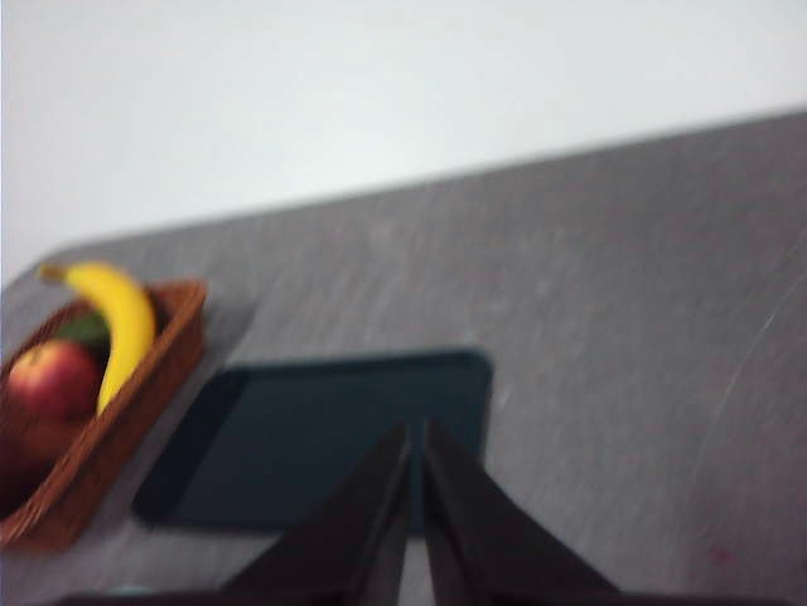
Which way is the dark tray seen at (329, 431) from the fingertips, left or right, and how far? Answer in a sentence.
The arm's lateral step to align the jaws with the dark tray seen at (329, 431) is 6.5 centimeters to the left.
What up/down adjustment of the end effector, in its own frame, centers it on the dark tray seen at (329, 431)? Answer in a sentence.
The up/down offset of the dark tray seen at (329, 431) from the tool axis, in the gripper frame, is 18.2 centimeters down.
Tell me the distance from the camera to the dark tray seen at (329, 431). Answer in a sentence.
In camera coordinates, the dark tray seen at (329, 431) has a depth of 44.1 centimeters.
